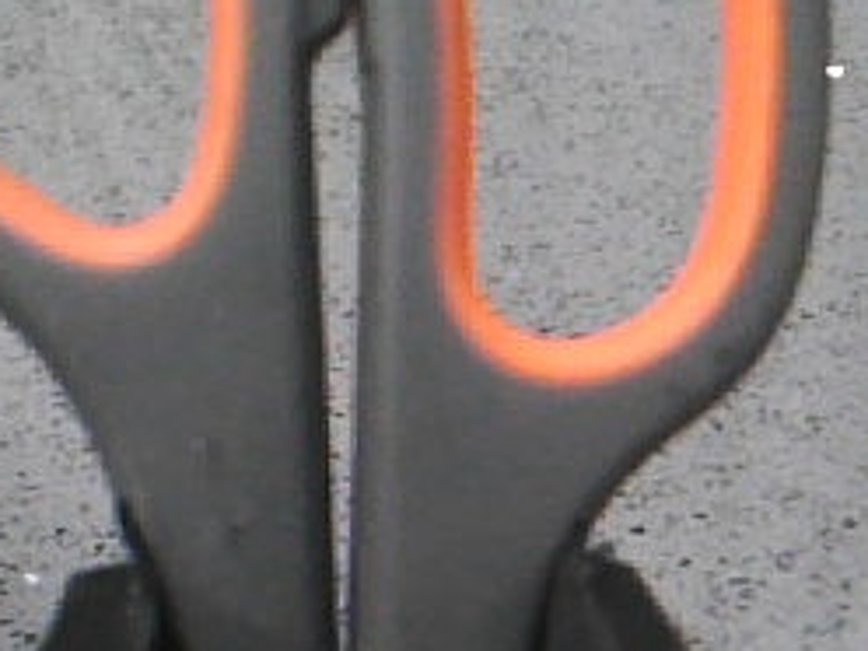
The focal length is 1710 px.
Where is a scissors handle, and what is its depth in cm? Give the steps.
Position in the image: (502, 428)
Edges: (364, 185), (816, 167)
Size in the image = √((816 - 364)² + (185 - 167)²) = 452 px
Actual size ≈ 2.8 cm
Depth = focal length × actual size / size in the image = 1710 × 2.8 / 452 = 10.6 cm
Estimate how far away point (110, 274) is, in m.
0.10
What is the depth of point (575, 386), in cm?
10.3
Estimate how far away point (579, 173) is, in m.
0.40
